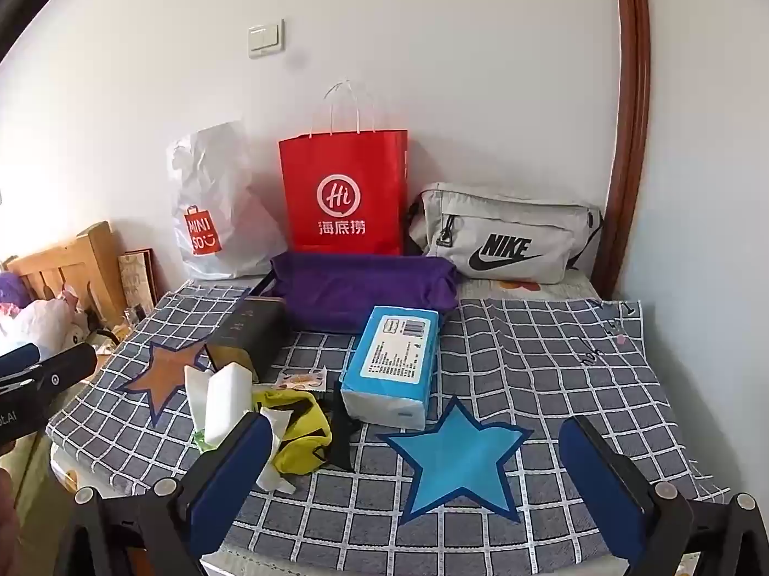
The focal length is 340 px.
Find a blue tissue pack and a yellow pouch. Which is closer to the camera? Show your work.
Blue tissue pack: at (386, 380), depth ~ 35.1 cm
Yellow pouch: at (300, 454), depth ~ 29.8 cm
Depths: 29.8 < 35.1
Closer to the camera: yellow pouch
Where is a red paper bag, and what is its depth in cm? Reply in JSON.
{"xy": [343, 179], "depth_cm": 57.7}
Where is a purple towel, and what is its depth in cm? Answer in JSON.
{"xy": [331, 291], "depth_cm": 59.5}
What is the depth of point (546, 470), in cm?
31.2
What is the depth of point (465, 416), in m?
0.38
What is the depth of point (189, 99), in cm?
55.7
